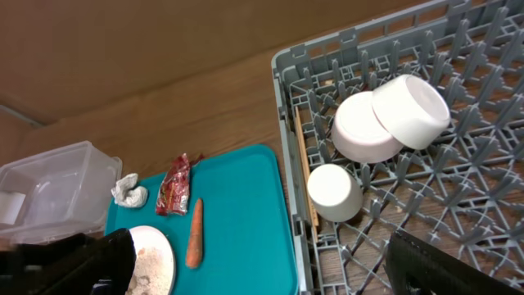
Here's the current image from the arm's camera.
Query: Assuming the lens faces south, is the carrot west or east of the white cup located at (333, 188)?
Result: east
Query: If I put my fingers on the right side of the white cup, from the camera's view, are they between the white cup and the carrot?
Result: no
